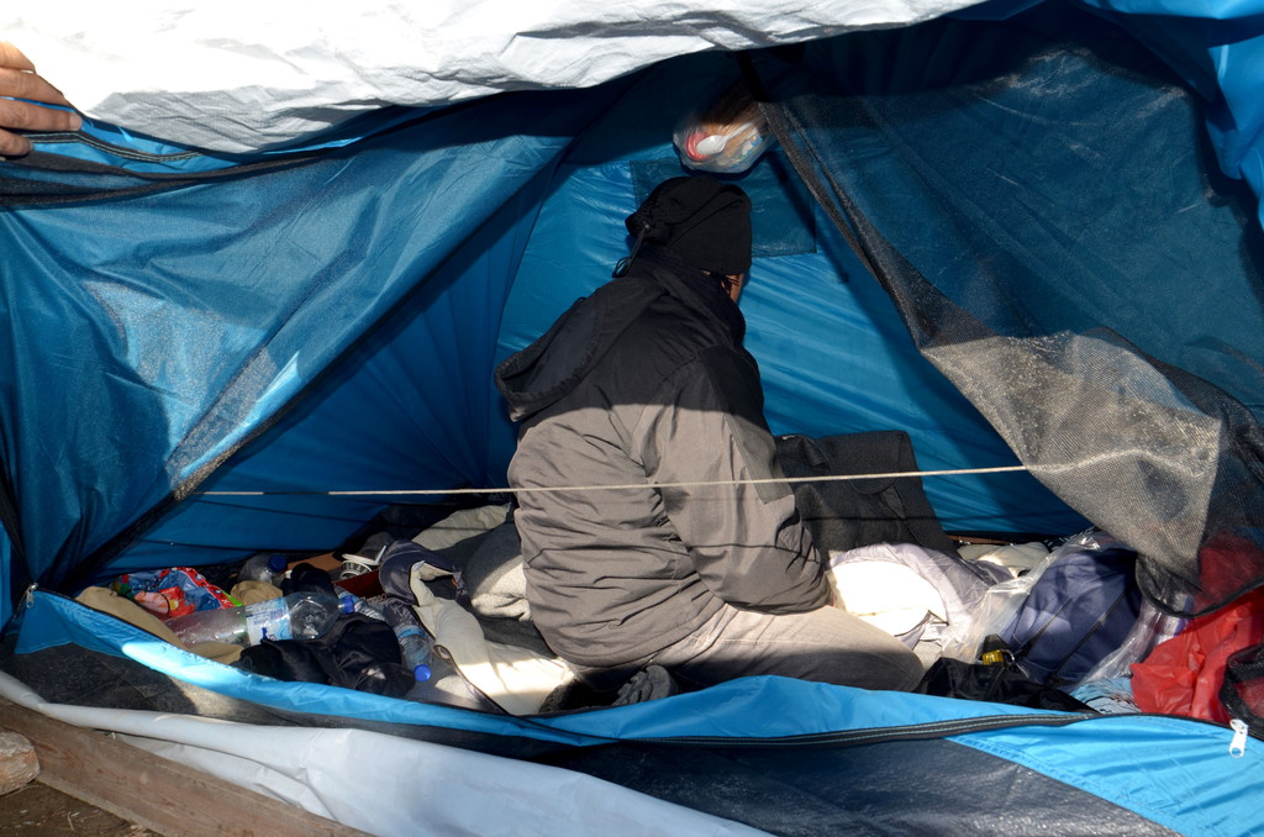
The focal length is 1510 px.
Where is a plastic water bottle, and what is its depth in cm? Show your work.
Location: (264, 620)
Edges: (167, 626), (353, 609)
Size in the image = √((353 - 167)² + (626 - 609)²) = 187 px
Real size ≈ 38.1 cm
Distance from the camera = focal length · real size / size in the image = 1510 · 38.1 / 187 = 307.7 cm
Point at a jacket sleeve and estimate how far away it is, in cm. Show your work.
Location: (731, 516)
Edges: (683, 369), (779, 612)
Size in the image = √((779 - 683)² + (612 - 369)²) = 261 px
Real size ≈ 42.4 cm
Distance from the camera = focal length · real size / size in the image = 1510 · 42.4 / 261 = 245.3 cm
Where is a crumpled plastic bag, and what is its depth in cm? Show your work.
Location: (170, 591)
Edges: (110, 584), (240, 603)
Size in the image = √((240 - 110)² + (603 - 584)²) = 131 px
Real size ≈ 27.2 cm
Distance from the camera = focal length · real size / size in the image = 1510 · 27.2 / 131 = 313.5 cm
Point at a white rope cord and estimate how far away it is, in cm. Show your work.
Location: (636, 484)
Edges: (206, 490), (1021, 466)
Size in the image = √((1021 - 206)² + (490 - 466)²) = 815 px
Real size ≈ 136.4 cm
Distance from the camera = focal length · real size / size in the image = 1510 · 136.4 / 815 = 252.7 cm
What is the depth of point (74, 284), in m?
2.530
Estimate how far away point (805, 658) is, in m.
2.560
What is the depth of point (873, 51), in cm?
211.0
